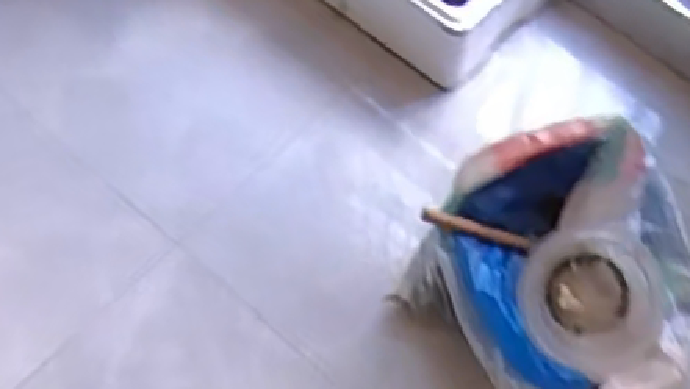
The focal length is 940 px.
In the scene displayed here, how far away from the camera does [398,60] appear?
159.3 centimetres

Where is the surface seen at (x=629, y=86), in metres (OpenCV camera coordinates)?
(0.537, -0.204, 1.722)

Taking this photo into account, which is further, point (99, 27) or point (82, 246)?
point (99, 27)

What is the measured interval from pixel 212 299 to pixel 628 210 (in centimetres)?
57.9

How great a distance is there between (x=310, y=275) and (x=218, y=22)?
0.484 metres

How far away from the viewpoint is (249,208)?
4.500ft

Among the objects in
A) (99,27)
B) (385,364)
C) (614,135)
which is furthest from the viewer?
(99,27)

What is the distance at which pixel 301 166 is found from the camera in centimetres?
140.4

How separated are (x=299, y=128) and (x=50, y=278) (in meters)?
0.410

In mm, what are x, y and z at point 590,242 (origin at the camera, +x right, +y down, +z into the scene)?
(303, 60, 1134)

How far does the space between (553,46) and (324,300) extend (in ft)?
2.335

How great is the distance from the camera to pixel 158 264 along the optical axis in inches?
52.64

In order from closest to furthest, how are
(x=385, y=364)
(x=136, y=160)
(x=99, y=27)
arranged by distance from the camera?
(x=385, y=364) < (x=136, y=160) < (x=99, y=27)

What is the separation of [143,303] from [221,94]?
1.171 feet

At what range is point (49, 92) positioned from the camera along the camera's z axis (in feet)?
4.950

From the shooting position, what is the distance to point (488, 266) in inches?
46.48

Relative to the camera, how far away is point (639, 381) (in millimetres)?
1083

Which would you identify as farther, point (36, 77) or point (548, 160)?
point (36, 77)

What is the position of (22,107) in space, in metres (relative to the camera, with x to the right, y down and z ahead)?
(-0.491, -0.135, 1.491)

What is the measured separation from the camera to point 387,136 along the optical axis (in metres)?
1.543

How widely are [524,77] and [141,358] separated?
0.884 metres

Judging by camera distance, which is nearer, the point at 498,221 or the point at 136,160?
the point at 498,221

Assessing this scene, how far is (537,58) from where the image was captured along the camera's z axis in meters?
1.725
